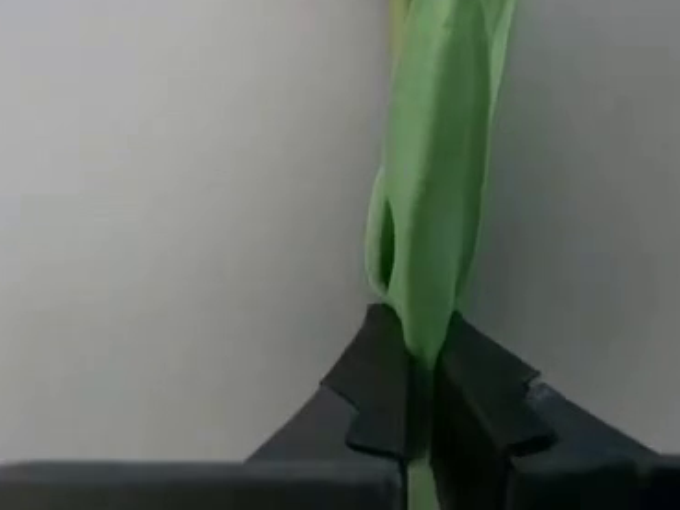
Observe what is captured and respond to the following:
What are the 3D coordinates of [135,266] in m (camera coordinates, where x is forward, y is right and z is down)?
(0.106, -0.036, 0.002)

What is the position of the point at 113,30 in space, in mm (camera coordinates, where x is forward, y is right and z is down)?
(97, -37, -37)

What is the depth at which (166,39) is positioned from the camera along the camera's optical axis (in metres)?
0.098

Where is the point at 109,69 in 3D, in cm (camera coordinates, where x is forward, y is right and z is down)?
(9.8, -3.8, -3.1)

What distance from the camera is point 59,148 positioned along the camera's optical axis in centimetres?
10.1

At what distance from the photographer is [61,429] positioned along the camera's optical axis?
0.111 metres

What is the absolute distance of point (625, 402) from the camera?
0.383ft

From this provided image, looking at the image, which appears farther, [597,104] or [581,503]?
[597,104]

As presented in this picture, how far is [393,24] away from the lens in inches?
3.97

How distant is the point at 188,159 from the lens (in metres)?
0.102

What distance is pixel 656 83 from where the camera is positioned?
0.104 m

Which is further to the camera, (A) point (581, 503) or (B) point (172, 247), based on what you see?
(B) point (172, 247)

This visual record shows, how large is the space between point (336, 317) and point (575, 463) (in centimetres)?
5.8

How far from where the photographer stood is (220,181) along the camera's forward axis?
103 mm

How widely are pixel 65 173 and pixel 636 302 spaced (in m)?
0.106

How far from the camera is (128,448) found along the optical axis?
0.369ft

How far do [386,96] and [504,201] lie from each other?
0.094 ft

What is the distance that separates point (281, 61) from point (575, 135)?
0.054 meters

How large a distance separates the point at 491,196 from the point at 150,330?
66 millimetres
